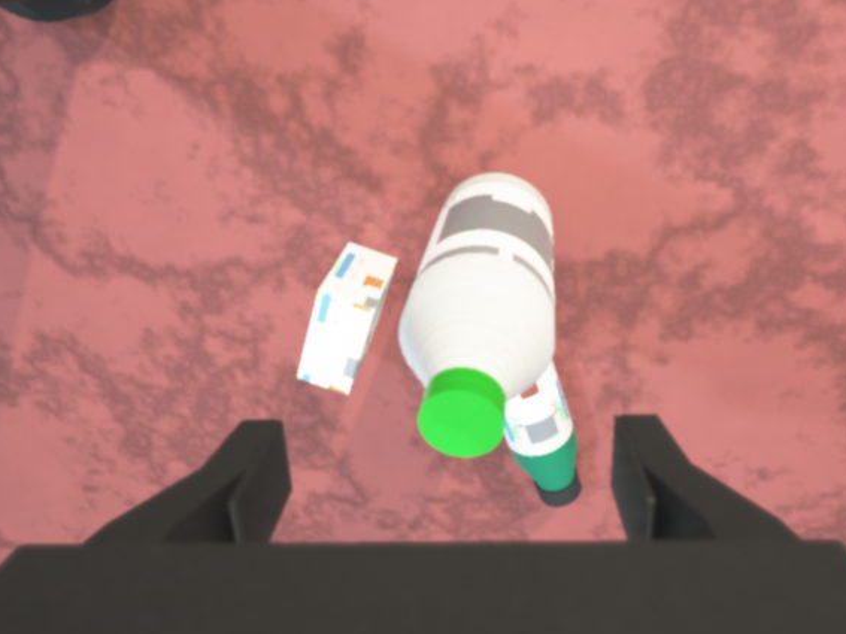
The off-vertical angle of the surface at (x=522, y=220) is 0°.
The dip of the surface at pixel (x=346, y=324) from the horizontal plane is 0°.
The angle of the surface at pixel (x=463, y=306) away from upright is 30°.
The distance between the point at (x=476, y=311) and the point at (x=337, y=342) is 12.9 cm.
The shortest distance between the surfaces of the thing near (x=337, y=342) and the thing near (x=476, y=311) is 3.1 cm.
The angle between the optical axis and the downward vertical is 34°.
